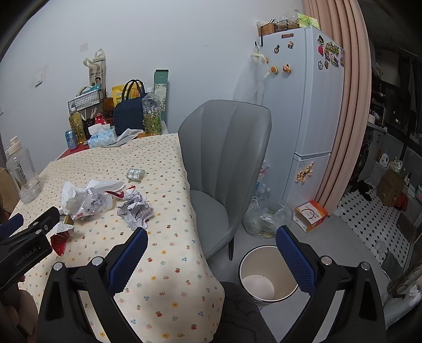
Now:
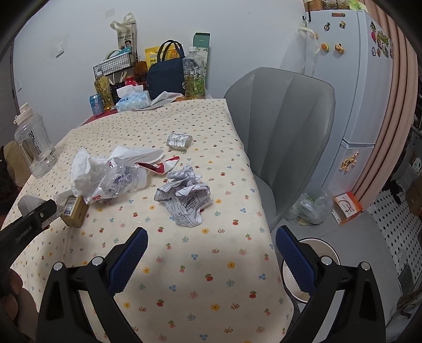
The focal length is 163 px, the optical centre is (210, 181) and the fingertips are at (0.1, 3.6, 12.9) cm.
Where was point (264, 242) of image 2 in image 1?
[187, 238]
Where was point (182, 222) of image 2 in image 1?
[134, 227]
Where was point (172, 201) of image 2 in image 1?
[127, 214]
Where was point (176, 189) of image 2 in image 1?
[127, 205]
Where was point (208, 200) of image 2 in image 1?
[151, 213]
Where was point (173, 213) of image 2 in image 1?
[128, 222]
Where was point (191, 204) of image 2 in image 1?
[138, 215]
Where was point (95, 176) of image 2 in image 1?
[78, 200]
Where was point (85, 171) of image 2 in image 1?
[72, 196]
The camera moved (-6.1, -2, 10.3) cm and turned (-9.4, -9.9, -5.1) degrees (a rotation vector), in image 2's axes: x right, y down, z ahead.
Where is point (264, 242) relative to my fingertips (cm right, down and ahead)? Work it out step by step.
Same point in image 1: (187, 238)
Lens distortion: too large to triangulate
Depth ≈ 17.0 cm
Right of the camera ≈ 6.1 cm
Down from the camera ≈ 7.0 cm
Offset = (right, down, depth) - fingertips = (6.1, 7.0, 17.0) - (0.1, 3.6, 12.9) = (6.0, 3.4, 4.1) cm
Would closing now pinch that exact spot? no
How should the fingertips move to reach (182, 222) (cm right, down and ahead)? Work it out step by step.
Same point in image 1: (134, 227)
Lens distortion: too large to triangulate
Depth ≈ 18.4 cm
Right of the camera ≈ -3.3 cm
Down from the camera ≈ 4.8 cm
Offset = (right, down, depth) - fingertips = (-3.3, 4.8, 18.4) - (0.1, 3.6, 12.9) = (-3.4, 1.2, 5.5) cm
Would closing now pinch that exact spot? no
